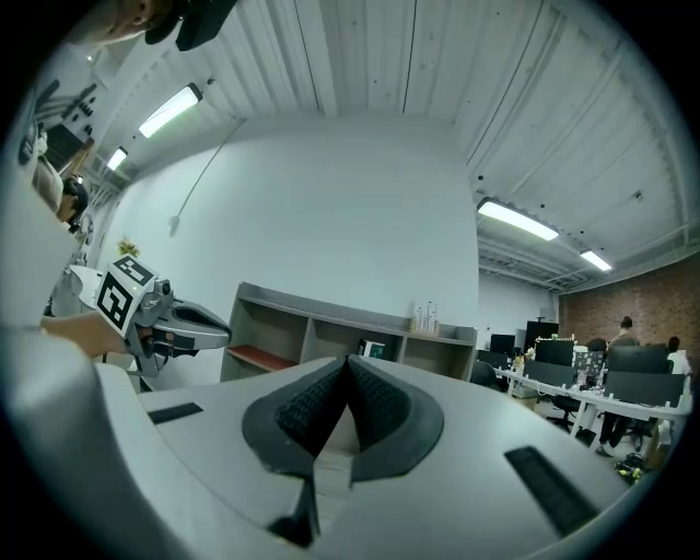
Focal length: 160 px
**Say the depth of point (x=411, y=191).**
about 30.1in

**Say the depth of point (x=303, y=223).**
about 29.5in

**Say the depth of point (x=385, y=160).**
about 32.4in

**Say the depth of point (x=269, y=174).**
about 33.4in

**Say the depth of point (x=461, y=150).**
about 33.2in

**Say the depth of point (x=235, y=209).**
about 31.7in

